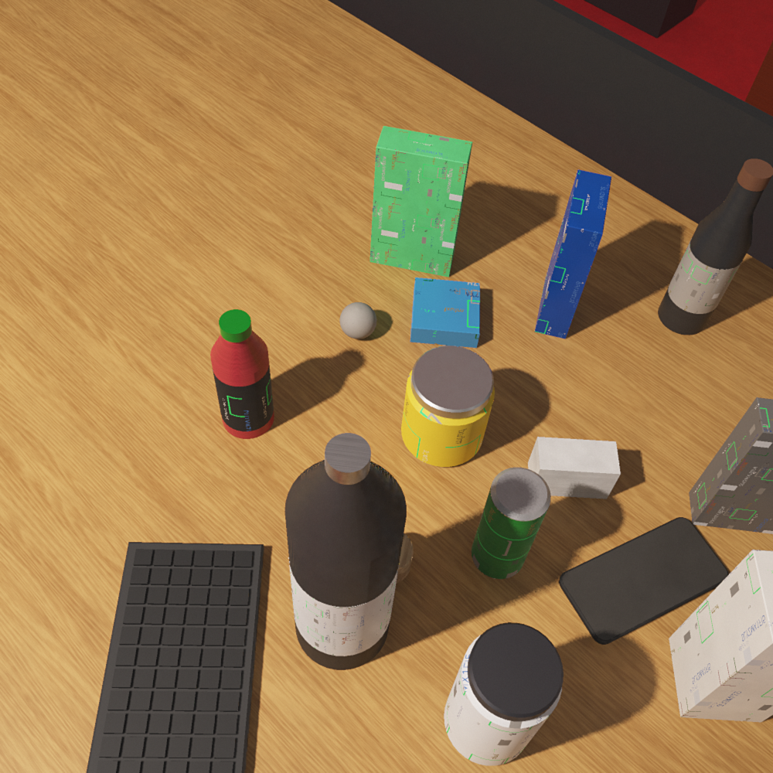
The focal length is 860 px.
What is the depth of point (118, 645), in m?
0.772
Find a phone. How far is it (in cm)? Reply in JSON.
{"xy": [642, 580], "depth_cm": 84.2}
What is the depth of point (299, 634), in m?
0.769
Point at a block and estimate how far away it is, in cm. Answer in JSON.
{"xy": [576, 466], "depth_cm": 86.1}
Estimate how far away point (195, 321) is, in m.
1.009
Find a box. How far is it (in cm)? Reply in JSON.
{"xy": [573, 253], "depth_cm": 91.3}
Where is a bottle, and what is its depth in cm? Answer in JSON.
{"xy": [344, 553], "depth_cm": 59.0}
